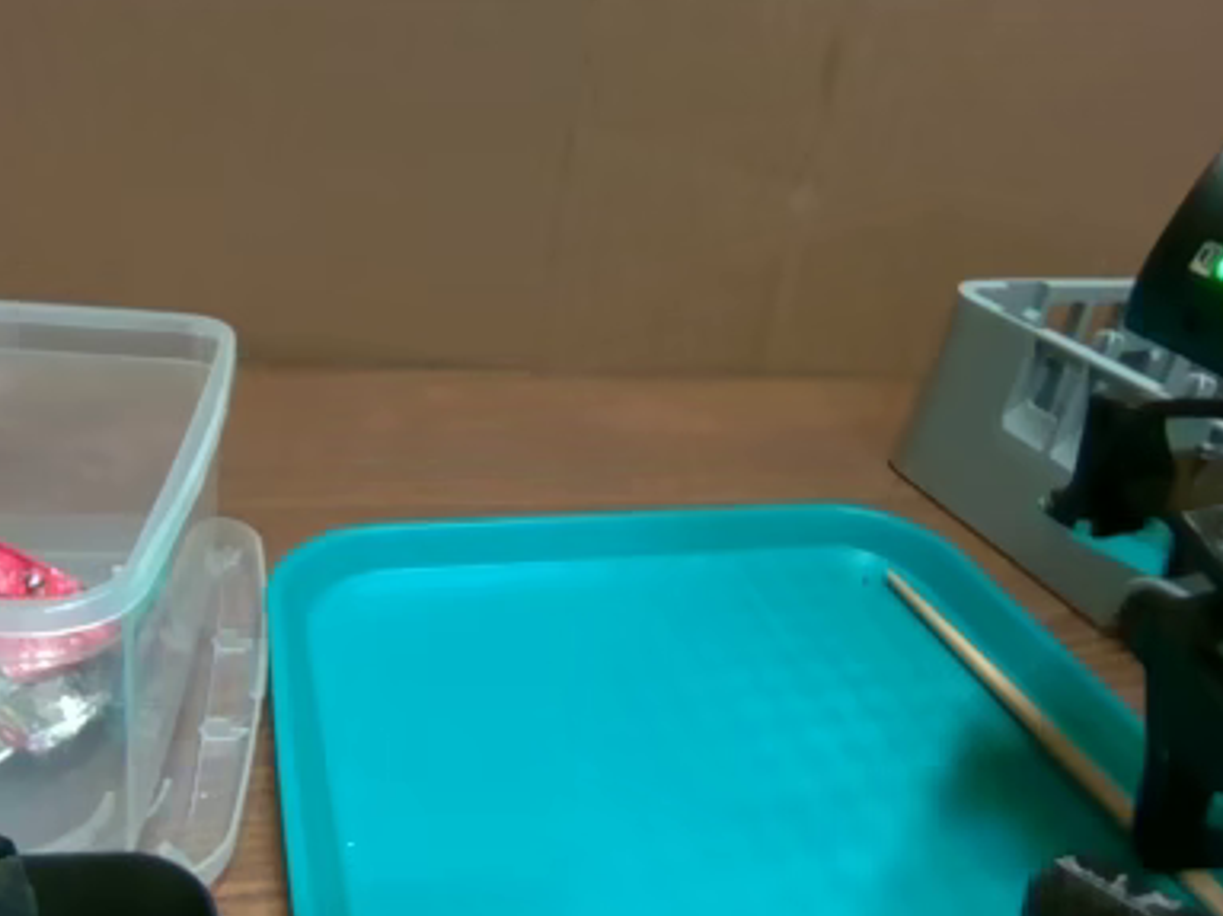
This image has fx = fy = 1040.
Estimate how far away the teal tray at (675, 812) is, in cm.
34.4
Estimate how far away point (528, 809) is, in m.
0.323
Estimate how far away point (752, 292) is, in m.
0.636
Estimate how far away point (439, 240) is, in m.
0.584
